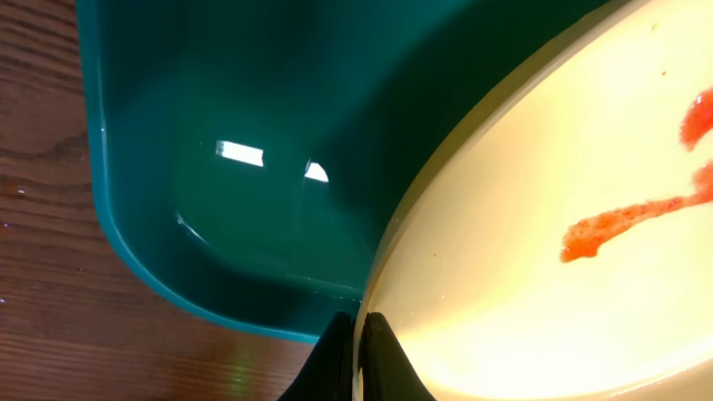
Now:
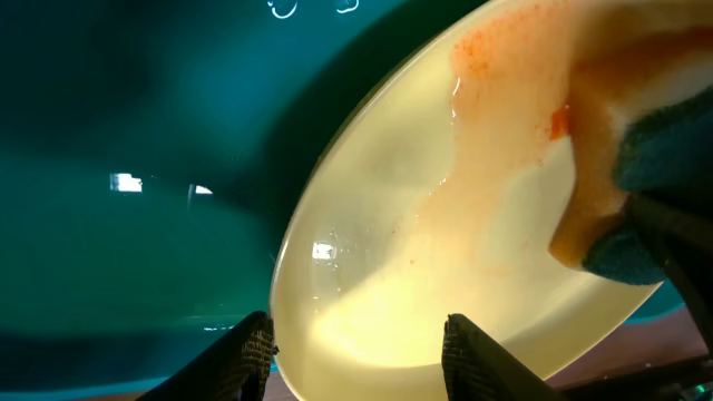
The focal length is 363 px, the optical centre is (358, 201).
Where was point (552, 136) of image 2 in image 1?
out of view
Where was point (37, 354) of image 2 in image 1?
[231, 285]
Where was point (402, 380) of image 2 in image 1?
out of view
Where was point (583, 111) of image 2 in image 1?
out of view
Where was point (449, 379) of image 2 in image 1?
on the gripper
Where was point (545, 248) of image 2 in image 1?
out of view
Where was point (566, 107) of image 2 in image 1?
out of view
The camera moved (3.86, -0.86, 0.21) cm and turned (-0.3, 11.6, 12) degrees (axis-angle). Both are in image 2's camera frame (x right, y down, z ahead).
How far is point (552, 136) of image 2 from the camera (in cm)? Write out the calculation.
Match in image 1: out of view, so can't triangulate
Depth by eye ≈ 12.1 cm
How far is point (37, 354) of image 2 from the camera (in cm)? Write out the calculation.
Match in image 1: (231, 285)
Lens distortion: small
With the camera's turn undone = (231, 285) rotated by (0.3, -11.6, -12) degrees = (165, 326)
Parallax in x = 165 − 37 = 128 px
Pixels from centre = 165 − 358 = -193 px
Depth = (focal length × move right − pixels from centre × move ahead) ÷ parallax = (363 × 3.86 − (-193) × 0.21) ÷ 128 = (1401.18 − (-40.53)) ÷ 128 = 1441.71 ÷ 128 = 11.3 cm
